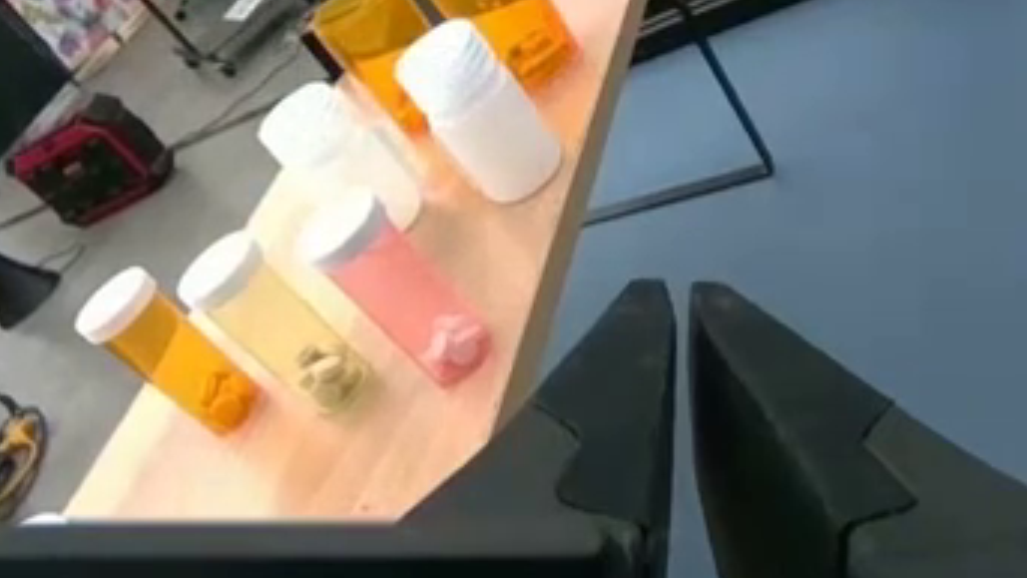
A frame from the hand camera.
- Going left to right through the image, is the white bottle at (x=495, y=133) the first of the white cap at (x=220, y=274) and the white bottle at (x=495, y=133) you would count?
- No
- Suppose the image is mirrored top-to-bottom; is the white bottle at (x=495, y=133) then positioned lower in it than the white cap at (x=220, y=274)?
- Yes
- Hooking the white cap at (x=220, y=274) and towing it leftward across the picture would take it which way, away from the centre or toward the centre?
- Away from the centre
